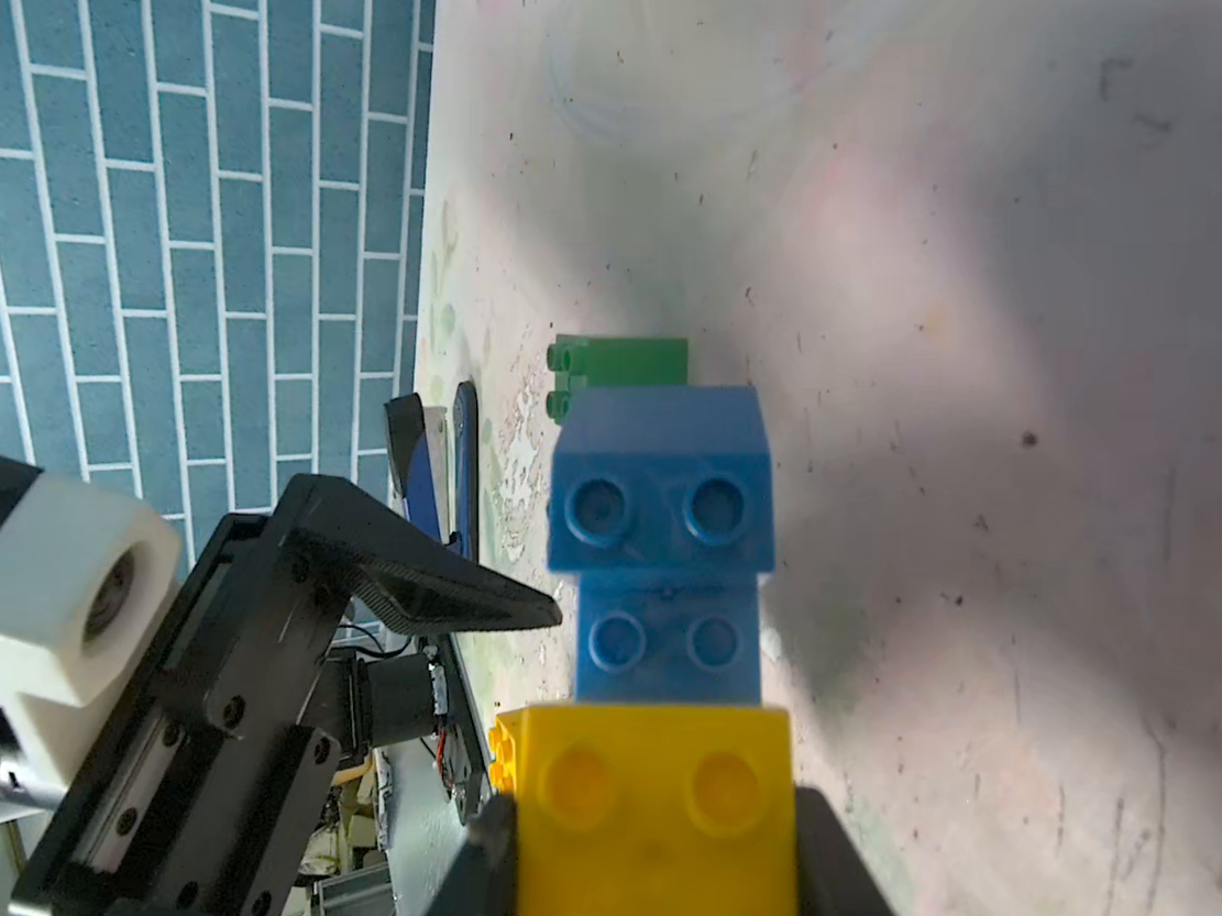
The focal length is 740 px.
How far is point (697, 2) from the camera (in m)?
0.26
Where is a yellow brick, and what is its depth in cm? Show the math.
Position in the image: (654, 859)
Edge pixels: (519, 873), (796, 865)
Apparent span = sqrt((796 - 519)^2 + (873 - 865)^2) = 277 px
True span: about 3.0 cm
Distance from the camera = focal length * true span / apparent span = 740 * 3.0 / 277 = 8.0 cm
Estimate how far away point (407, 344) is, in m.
0.83
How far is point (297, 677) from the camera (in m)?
0.21
